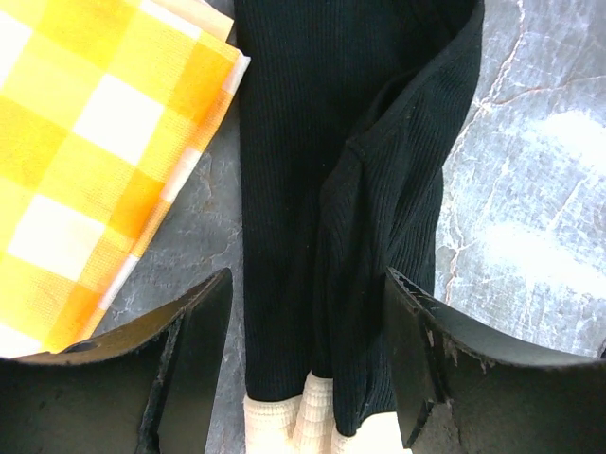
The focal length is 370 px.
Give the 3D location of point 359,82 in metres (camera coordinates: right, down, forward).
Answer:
(0.021, -0.059, 0.151)

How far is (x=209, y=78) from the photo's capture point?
13.5 centimetres

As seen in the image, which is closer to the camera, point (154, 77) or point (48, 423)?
point (48, 423)

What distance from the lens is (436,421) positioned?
0.273 ft

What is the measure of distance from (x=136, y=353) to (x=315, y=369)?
0.097 metres

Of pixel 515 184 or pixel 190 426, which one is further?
pixel 515 184

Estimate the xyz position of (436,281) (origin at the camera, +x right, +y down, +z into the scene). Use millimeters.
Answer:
(63, 26, 183)

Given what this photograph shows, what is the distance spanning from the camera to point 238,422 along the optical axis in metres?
0.171

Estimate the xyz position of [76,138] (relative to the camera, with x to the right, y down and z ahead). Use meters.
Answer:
(-0.085, -0.033, 0.135)

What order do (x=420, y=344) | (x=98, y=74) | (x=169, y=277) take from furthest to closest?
1. (x=169, y=277)
2. (x=98, y=74)
3. (x=420, y=344)

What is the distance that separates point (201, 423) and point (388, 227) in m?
0.093

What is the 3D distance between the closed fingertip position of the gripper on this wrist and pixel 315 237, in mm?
16

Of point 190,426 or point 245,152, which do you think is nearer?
point 190,426

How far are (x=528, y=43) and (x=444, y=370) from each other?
172mm

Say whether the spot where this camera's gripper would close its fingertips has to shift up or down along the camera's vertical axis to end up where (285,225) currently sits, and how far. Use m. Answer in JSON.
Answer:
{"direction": "up", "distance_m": 0.020}

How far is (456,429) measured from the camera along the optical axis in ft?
0.238

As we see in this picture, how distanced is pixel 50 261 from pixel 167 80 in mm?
81

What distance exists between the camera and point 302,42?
14.3 centimetres

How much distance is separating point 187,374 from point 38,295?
85 mm

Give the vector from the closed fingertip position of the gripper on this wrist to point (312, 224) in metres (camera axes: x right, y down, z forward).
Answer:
(0.004, -0.020, 0.002)

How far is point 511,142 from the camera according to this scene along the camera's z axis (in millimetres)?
181

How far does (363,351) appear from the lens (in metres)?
0.146

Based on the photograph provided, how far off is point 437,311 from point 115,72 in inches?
5.33

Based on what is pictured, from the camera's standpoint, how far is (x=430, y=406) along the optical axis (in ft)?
0.284

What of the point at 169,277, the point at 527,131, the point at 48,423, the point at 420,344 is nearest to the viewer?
the point at 48,423

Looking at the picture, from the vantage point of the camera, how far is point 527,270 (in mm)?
193

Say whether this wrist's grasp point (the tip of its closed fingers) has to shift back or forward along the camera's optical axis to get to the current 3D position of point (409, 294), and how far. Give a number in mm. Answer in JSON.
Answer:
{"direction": "back", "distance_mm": 39}
